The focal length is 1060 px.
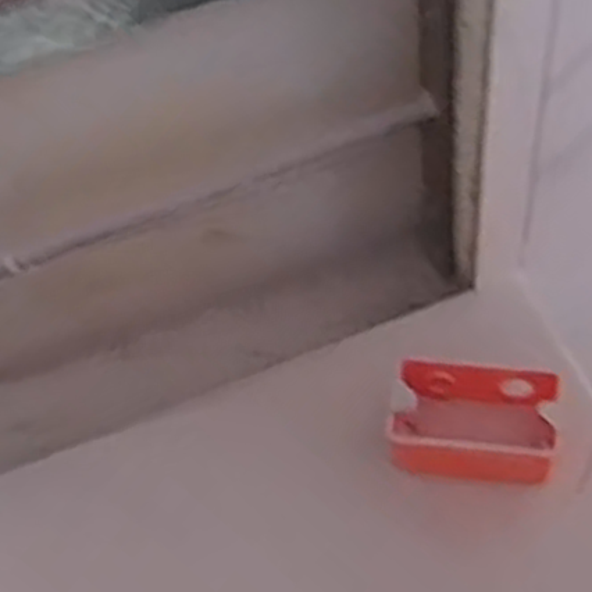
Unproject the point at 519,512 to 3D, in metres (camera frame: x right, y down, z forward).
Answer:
(0.142, 0.137, 0.661)

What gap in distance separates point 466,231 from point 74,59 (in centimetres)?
28.0

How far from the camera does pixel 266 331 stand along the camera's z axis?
827mm

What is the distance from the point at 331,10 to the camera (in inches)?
26.72

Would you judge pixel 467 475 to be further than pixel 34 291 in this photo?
No

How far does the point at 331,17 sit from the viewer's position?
680mm

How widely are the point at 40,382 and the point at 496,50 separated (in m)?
0.43

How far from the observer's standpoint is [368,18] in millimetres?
678

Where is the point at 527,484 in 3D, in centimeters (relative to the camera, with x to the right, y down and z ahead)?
(14.7, 11.9, 66.0)

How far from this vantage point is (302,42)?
0.69 meters

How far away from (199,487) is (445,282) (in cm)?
25.4

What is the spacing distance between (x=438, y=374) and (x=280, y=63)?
0.22m

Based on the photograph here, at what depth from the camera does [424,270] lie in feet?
2.72

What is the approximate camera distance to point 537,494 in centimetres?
66.0

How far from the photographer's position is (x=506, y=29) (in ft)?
1.87

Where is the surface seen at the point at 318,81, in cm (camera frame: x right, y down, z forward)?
(1.6, -13.7, 70.0)

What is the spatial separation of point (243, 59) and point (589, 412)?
31.9 centimetres

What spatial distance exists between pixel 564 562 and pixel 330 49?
0.35 meters

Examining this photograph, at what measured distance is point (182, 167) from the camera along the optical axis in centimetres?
71.2
